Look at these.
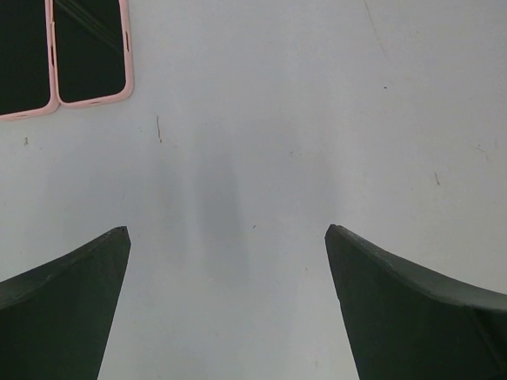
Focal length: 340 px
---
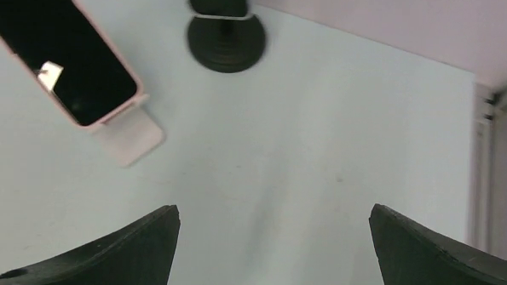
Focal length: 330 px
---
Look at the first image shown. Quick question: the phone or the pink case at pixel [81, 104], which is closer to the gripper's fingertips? The pink case.
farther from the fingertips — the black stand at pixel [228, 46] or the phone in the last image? The black stand.
